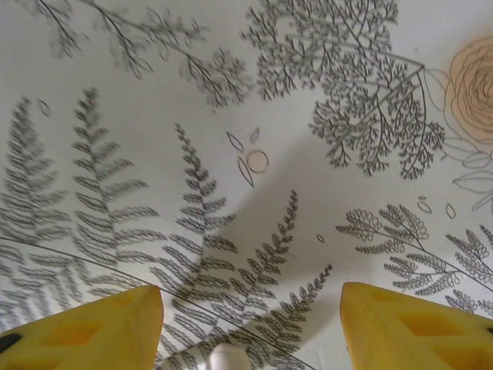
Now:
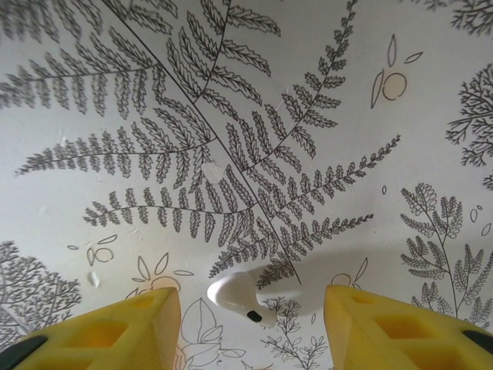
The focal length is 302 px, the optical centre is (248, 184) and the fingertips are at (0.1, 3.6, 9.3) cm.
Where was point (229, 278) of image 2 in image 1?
out of view
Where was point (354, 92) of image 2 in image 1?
[230, 185]
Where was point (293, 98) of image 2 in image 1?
[186, 219]
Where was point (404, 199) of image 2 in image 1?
[346, 234]
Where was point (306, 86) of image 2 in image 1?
[190, 204]
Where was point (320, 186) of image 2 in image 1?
[262, 270]
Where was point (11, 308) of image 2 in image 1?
out of view
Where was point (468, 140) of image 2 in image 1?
[354, 157]
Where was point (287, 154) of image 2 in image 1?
[214, 262]
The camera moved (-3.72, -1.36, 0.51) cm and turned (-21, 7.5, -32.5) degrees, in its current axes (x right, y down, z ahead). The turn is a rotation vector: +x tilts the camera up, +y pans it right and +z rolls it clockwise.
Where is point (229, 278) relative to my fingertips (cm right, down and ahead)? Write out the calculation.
In image 1: out of view, so can't triangulate
Depth ≈ 11.0 cm
Right of the camera = (x − centre x) × depth ÷ focal length = (229 − 248) × 11.0 ÷ 302 = -0.7 cm
Down from the camera = (y − centre y) × depth ÷ focal length = (278 − 184) × 11.0 ÷ 302 = 3.4 cm
Offset = (right, down, depth) − fingertips = (-0.7, 3.4, 11.0) − (0.1, 3.6, 9.3) = (-0.8, -0.2, 1.7) cm
Is that point where the fingertips would close? no
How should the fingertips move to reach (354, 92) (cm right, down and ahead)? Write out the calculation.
In image 1: (230, 185)
Lens distortion: small
Without the rotation = (230, 185) rotated by (21, -7.5, 32.5) degrees = (224, 52)
Shift in x = 224 − 354 = -130 px
Pixels from centre = 224 − 248 = -24 px
Depth = (focal length × move right − pixels from centre × move ahead) ÷ shift = (302 × (-3.72) − (-24) × 0.51) ÷ (-130) = (-1123.44 − (-12.24)) ÷ (-130) = -1111.2 ÷ (-130) = 8.5 cm
Right of the camera = (x − centre x) × depth ÷ focal length = (354 − 248) × 8.5 ÷ 302 = 3.0 cm
Down from the camera = (y − centre y) × depth ÷ focal length = (92 − 184) × 8.5 ÷ 302 = -2.6 cm
Offset = (right, down, depth) − fingertips = (3.0, -2.6, 8.5) − (0.1, 3.6, 9.3) = (2.9, -6.2, -0.8) cm
Is that point where the fingertips would close? no
